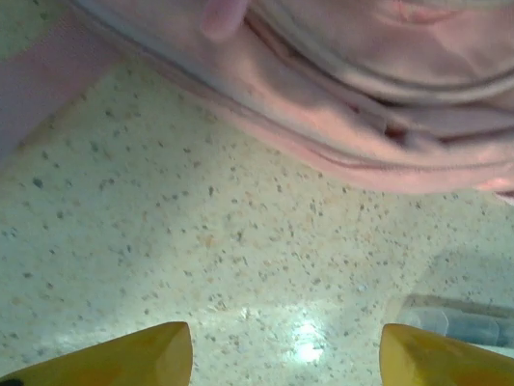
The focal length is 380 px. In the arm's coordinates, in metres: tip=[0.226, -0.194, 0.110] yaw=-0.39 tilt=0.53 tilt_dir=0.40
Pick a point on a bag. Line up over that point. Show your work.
Bag: pixel (451, 91)
Spot straight below the gripper: (208, 255)
Offset right in the image ≈ 0.073 m
Offset up in the image ≈ 0.071 m
Image right, in the arm's axes = (cos(yaw), sin(yaw)) = (cos(-0.39), sin(-0.39)) = (0.925, -0.380)
Image up, in the arm's axes = (-sin(yaw), cos(yaw)) = (0.380, 0.925)
Move = offset right × image right + offset up × image up = 0.073 × (0.925, -0.380) + 0.071 × (0.380, 0.925) = (0.095, 0.038) m
Goal = tip + move = (0.226, -0.194) + (0.095, 0.038) = (0.321, -0.156) m
Distance to move = √(0.095² + 0.038²) = 0.102 m
Lined up to begin with (within 0.02 m)? 0.102 ≥ 0.02, so no
